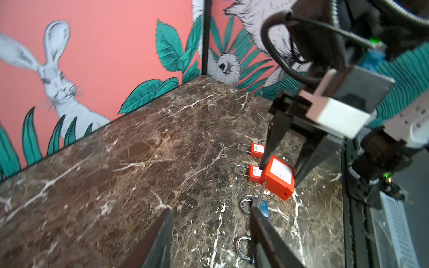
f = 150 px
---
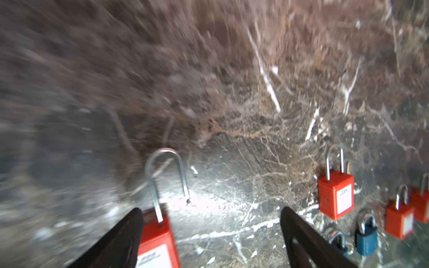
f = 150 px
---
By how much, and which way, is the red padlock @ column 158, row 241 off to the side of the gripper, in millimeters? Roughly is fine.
40 mm left.
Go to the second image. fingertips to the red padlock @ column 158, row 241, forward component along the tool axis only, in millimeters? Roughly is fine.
7 mm.
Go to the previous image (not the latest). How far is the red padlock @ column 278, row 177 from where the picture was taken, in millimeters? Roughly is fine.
188 mm.
